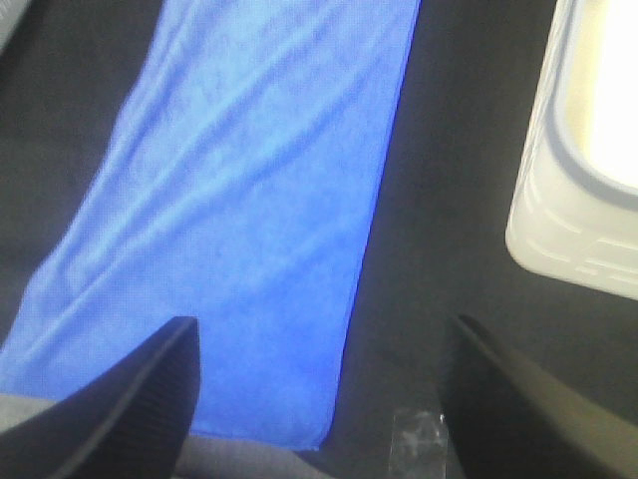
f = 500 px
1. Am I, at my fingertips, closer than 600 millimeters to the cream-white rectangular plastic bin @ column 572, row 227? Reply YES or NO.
YES
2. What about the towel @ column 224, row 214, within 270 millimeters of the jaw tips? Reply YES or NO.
NO
